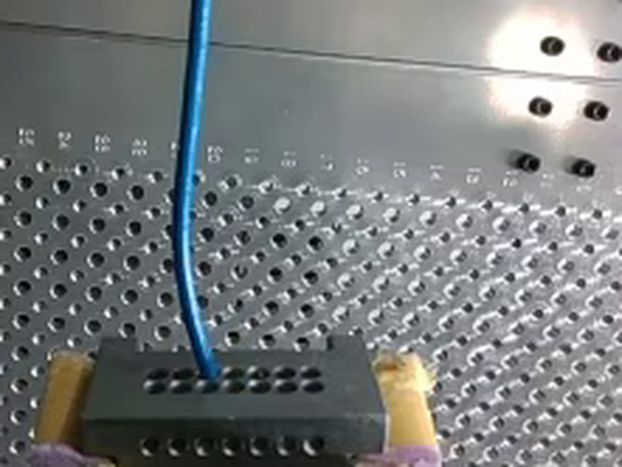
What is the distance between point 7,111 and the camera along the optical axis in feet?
1.414

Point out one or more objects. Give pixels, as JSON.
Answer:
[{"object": "connector", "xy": [237, 406]}, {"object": "blue cable", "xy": [189, 153]}]

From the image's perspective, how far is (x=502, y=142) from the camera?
1.522 ft

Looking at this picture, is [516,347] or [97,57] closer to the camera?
[97,57]

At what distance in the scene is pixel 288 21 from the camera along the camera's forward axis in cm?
43.5

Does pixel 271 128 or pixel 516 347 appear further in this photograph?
pixel 516 347

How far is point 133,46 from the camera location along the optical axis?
1.408ft

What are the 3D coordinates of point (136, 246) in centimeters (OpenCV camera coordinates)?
(-9.6, 0.7, 45.8)

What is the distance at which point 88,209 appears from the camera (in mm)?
449

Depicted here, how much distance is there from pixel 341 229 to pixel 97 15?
171 mm

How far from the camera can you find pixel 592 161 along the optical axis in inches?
18.60

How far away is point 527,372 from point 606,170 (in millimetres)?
122

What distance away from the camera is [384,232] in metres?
0.471

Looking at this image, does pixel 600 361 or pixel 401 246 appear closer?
pixel 401 246

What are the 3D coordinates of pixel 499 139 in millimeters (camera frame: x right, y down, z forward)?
(99, -50, 463)

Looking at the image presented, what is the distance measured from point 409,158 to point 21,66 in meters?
0.209

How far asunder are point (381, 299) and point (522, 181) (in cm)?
9.8

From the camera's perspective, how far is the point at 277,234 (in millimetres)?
471
